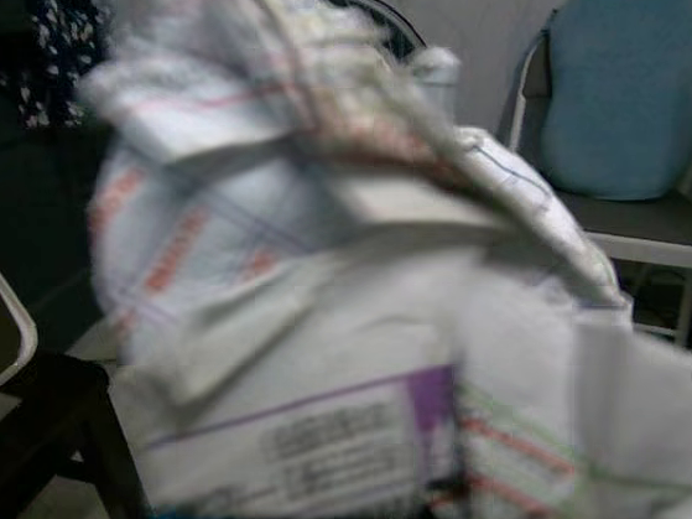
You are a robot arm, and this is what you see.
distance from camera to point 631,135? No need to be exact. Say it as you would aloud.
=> ninety-eight centimetres
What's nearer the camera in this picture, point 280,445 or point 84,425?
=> point 280,445
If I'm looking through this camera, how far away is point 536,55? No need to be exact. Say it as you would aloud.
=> one hundred five centimetres
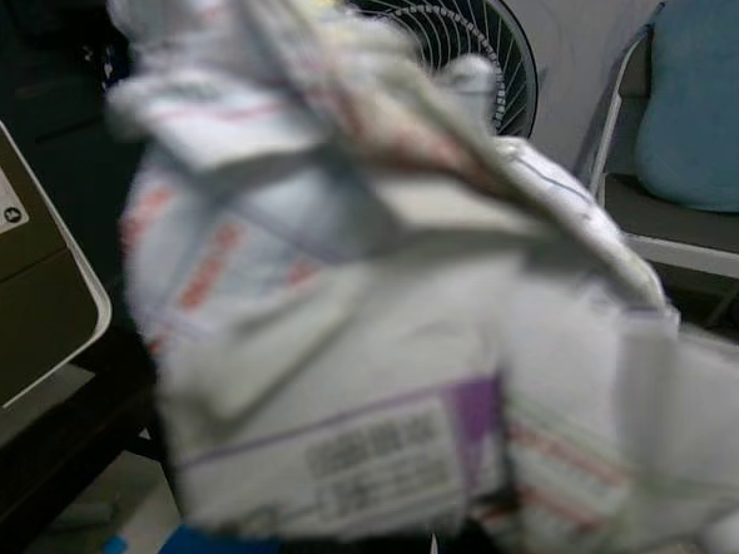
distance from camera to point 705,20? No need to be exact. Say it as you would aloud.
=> ninety-one centimetres
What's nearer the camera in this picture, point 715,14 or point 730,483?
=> point 730,483
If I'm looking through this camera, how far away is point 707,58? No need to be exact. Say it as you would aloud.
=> ninety-one centimetres
